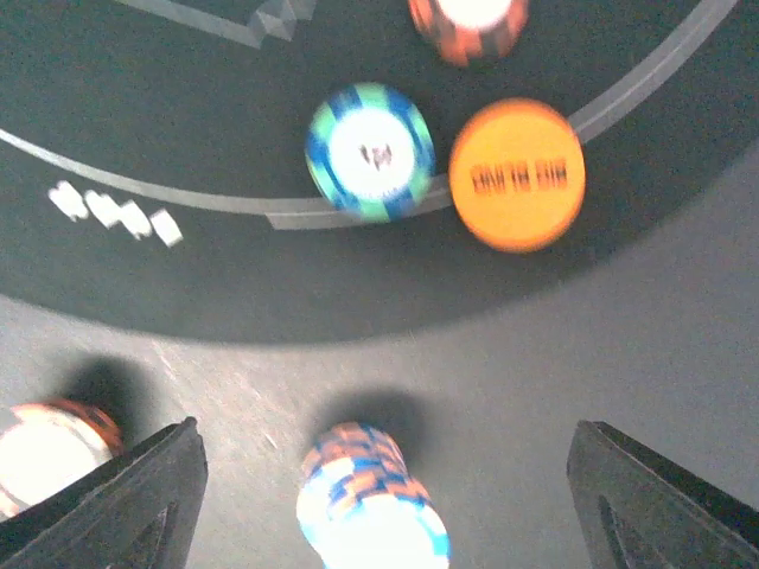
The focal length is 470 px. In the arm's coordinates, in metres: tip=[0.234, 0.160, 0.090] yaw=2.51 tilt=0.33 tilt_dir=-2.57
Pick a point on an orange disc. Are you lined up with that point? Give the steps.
Orange disc: at (517, 173)
Spot straight below the gripper: (360, 346)
Gap right in the picture ≈ 0.055 m
Gap up in the picture ≈ 0.062 m
Picture right, in the arm's axes = (cos(yaw), sin(yaw)) = (cos(2.51), sin(2.51)) = (-0.807, 0.590)
Picture up, in the arm's axes = (-sin(yaw), cos(yaw)) = (-0.590, -0.807)
Move = gap right × picture right + gap up × picture up = 0.055 × (-0.807, 0.590) + 0.062 × (-0.590, -0.807) = (-0.081, -0.018) m
Target = tip + move = (0.234, 0.160) + (-0.081, -0.018) = (0.153, 0.142) m
Length of the move = √((-0.081)² + (-0.018)²) = 0.083 m
Lined up (within 0.02 m)? 0.083 ≥ 0.02, so no
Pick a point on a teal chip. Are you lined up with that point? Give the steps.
Teal chip: at (370, 151)
Spot straight below the gripper: (360, 346)
Gap right in the picture ≈ 0.003 m
Gap up in the picture ≈ 0.069 m
Picture right, in the arm's axes = (cos(yaw), sin(yaw)) = (cos(2.51), sin(2.51)) = (-0.807, 0.590)
Picture up, in the arm's axes = (-sin(yaw), cos(yaw)) = (-0.590, -0.807)
Move = gap right × picture right + gap up × picture up = 0.003 × (-0.807, 0.590) + 0.069 × (-0.590, -0.807) = (-0.043, -0.054) m
Target = tip + move = (0.234, 0.160) + (-0.043, -0.054) = (0.191, 0.106) m
Length of the move = √((-0.043)² + (-0.054)²) = 0.069 m
Lined up (within 0.02 m)? 0.069 ≥ 0.02, so no
